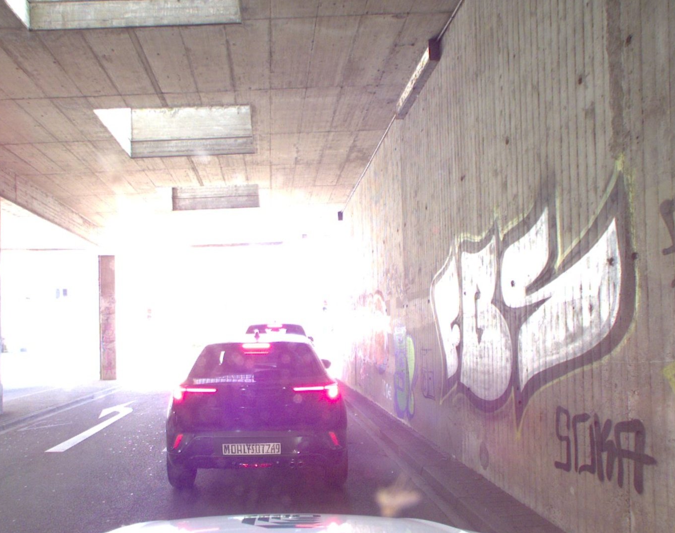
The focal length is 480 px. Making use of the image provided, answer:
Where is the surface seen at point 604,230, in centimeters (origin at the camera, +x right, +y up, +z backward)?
(159, 18, -323)

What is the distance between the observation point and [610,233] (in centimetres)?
319

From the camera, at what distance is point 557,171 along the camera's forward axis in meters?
3.80

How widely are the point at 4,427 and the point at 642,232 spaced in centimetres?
861

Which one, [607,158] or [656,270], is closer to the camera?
[656,270]

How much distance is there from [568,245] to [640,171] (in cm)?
69

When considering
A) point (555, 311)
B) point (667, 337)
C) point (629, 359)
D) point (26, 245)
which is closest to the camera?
point (667, 337)

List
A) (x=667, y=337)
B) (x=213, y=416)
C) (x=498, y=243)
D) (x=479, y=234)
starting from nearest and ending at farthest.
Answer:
(x=667, y=337), (x=213, y=416), (x=498, y=243), (x=479, y=234)

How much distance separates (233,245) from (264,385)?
45.8ft

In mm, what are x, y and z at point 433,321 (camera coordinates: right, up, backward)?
(1187, -739, -6386)

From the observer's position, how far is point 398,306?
25.9ft

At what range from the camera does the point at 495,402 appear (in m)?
4.56

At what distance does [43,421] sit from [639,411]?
28.7 ft

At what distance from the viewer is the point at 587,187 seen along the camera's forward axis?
3.45m

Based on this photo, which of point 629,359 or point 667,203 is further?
point 629,359

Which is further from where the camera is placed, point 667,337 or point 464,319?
point 464,319

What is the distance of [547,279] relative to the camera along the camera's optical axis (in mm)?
3869

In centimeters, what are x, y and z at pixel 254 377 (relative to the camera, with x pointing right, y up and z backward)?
(-80, -104, -439)

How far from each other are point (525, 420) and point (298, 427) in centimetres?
194

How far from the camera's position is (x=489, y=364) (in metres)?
4.70

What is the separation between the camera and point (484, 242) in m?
4.92

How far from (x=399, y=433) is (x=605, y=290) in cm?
413

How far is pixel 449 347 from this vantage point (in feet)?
18.9
